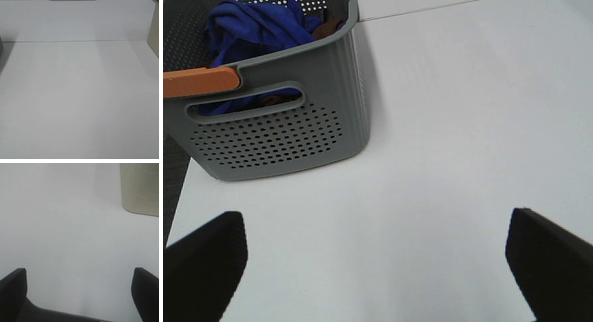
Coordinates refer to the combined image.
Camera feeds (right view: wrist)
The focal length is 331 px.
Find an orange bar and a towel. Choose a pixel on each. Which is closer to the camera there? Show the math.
Orange bar: pixel (200, 82), depth: about 30.7 cm
Towel: pixel (257, 27), depth: about 52.3 cm
Compare the depths: 30.7 < 52.3
Closer: orange bar
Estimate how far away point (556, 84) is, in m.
0.516
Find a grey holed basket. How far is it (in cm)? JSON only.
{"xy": [277, 134], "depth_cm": 38.8}
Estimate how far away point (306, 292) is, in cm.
35.6
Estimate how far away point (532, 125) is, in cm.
46.9
